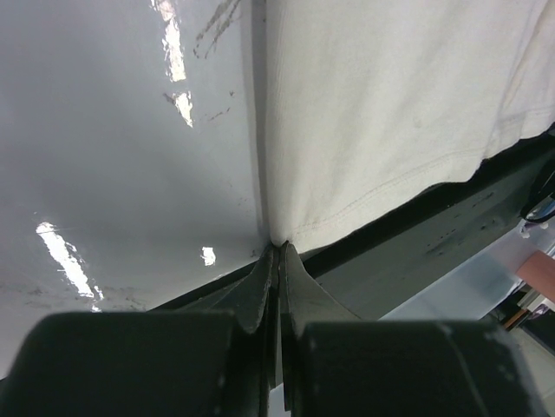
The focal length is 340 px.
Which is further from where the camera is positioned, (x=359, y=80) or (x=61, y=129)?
(x=359, y=80)

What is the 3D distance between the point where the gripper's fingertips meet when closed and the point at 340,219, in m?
0.03

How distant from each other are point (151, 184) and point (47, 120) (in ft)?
0.10

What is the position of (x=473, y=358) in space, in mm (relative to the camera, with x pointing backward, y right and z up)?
(-31, 18, -14)

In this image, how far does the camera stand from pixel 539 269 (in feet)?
2.04

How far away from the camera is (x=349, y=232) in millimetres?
164

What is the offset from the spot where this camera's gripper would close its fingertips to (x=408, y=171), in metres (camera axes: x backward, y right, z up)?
(-0.011, 0.061, 0.037)

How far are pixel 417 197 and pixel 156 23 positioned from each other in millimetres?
198

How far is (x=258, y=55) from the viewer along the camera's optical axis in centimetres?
9.0

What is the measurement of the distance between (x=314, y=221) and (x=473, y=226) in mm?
212

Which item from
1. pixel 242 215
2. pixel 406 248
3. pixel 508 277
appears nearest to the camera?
pixel 242 215

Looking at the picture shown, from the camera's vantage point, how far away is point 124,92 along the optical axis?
7.7 centimetres

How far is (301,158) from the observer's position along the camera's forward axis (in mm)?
116

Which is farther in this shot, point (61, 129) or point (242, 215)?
point (242, 215)

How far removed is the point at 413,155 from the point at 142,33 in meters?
0.12

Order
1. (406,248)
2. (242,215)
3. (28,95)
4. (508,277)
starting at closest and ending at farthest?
(28,95) → (242,215) → (406,248) → (508,277)

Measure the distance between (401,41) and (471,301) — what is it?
550 mm

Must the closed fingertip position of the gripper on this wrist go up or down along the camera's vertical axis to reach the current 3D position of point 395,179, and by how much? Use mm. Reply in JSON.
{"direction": "up", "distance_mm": 33}

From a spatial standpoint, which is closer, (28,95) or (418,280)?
(28,95)

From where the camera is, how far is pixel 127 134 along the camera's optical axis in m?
0.08

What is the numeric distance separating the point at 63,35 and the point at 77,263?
0.203ft

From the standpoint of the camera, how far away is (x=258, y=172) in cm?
11.7

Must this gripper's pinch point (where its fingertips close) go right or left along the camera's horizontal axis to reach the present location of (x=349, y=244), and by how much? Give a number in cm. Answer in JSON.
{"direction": "right", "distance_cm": 4.2}

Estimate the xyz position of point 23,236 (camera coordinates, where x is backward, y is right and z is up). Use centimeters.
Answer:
(-8.5, -6.5, -0.7)

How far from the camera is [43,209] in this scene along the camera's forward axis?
0.08 m

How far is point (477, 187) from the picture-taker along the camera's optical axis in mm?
253

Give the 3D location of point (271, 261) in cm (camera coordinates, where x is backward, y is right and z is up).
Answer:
(-12.2, -0.4, -1.8)
